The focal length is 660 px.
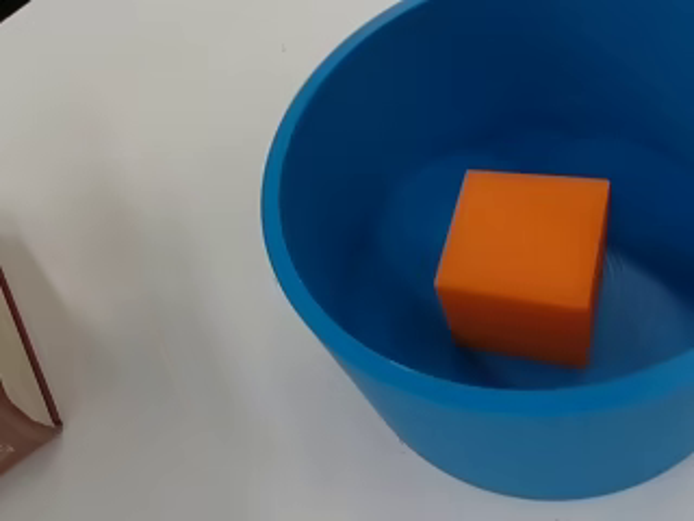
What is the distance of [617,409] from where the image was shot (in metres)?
0.163

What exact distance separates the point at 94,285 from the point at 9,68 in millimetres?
229

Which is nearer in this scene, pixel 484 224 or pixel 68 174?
pixel 484 224

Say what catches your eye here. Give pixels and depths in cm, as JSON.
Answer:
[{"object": "orange block", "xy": [528, 265], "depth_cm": 23.0}]

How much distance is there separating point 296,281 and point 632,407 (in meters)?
0.098

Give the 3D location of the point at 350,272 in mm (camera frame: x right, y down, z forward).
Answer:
(0, 5, 278)

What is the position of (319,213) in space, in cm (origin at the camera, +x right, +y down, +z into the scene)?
(-1.2, -1.8, 25.4)

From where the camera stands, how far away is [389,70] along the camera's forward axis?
0.257 m

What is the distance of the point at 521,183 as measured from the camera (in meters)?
0.246

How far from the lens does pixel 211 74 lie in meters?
0.425

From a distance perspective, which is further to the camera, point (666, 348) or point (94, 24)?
point (94, 24)

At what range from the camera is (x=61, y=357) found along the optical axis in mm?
340

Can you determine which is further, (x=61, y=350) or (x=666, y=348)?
(x=61, y=350)

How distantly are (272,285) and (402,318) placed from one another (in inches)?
3.02

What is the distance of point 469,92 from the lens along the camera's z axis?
279 mm

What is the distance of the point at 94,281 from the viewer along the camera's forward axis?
362 millimetres

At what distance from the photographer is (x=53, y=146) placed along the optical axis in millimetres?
429

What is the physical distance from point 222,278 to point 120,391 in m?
0.073
